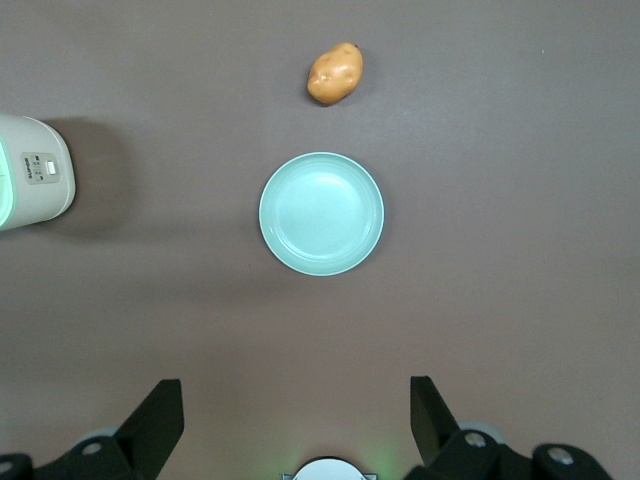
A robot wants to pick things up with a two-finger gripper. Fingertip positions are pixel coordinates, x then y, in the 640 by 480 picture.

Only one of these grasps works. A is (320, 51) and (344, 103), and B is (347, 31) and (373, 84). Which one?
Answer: A

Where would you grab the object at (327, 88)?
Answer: [[319, 51], [351, 100]]

